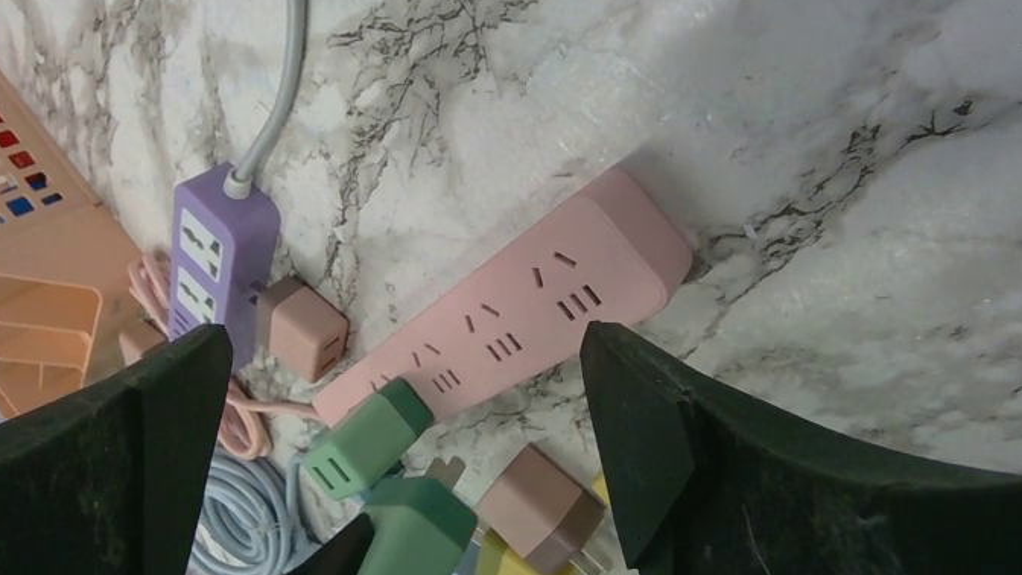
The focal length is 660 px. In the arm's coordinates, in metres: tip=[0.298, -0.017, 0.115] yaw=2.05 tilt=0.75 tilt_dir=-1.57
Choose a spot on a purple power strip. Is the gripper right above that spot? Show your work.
Purple power strip: at (215, 248)
Spot straight below the gripper: (573, 210)
Offset right in the picture: about -0.197 m
Offset up in the picture: about -0.086 m
Picture right, in the arm's axes = (cos(yaw), sin(yaw)) = (cos(2.05), sin(2.05)) = (-0.461, 0.887)
Picture up, in the arm's axes = (-sin(yaw), cos(yaw)) = (-0.887, -0.461)
Move = offset right * picture right + offset up * picture up = -0.197 * (-0.461, 0.887) + (-0.086) * (-0.887, -0.461) = (0.167, -0.135) m
New position = tip + move = (0.298, -0.017) + (0.167, -0.135) = (0.465, -0.152) m
Distance to move = sqrt(0.167^2 + (-0.135)^2) = 0.215 m
Lined up (within 0.02 m)? 0.215 >= 0.02, so no
